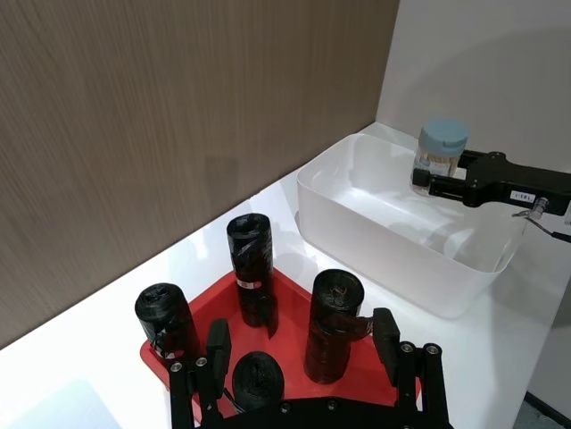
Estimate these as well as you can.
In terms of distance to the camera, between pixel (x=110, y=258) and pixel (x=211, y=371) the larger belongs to pixel (x=110, y=258).
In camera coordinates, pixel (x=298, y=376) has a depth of 41.4 centimetres.
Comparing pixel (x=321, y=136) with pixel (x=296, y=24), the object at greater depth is pixel (x=321, y=136).
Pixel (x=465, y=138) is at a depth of 37.8 centimetres.
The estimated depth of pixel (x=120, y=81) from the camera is 39.5 centimetres.
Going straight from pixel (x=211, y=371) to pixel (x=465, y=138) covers 35.0 centimetres.
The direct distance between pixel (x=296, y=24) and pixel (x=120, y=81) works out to 29.2 centimetres.
